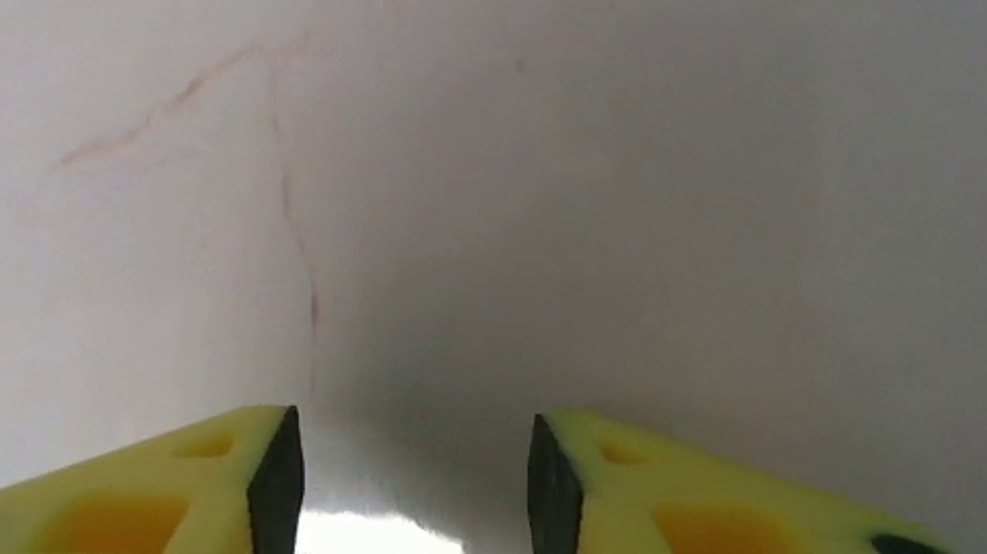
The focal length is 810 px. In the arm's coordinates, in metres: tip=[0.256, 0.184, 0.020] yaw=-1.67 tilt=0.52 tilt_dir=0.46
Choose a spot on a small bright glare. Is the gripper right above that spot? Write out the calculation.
Small bright glare: at (394, 540)
Where the gripper would land: (439, 420)
Offset right in the image ≈ -0.006 m
Offset up in the image ≈ -0.017 m
Image right, in the arm's axes = (cos(yaw), sin(yaw)) = (cos(-1.67), sin(-1.67)) = (-0.099, -0.995)
Image up, in the arm's axes = (-sin(yaw), cos(yaw)) = (0.995, -0.099)
Move = offset right * image right + offset up * image up = -0.006 * (-0.099, -0.995) + (-0.017) * (0.995, -0.099) = (-0.016, 0.008) m
New position = tip + move = (0.256, 0.184) + (-0.016, 0.008) = (0.240, 0.192) m
Distance to move = sqrt((-0.016)^2 + 0.008^2) = 0.018 m
Lined up (within 0.02 m)? 0.018 < 0.02, so yes
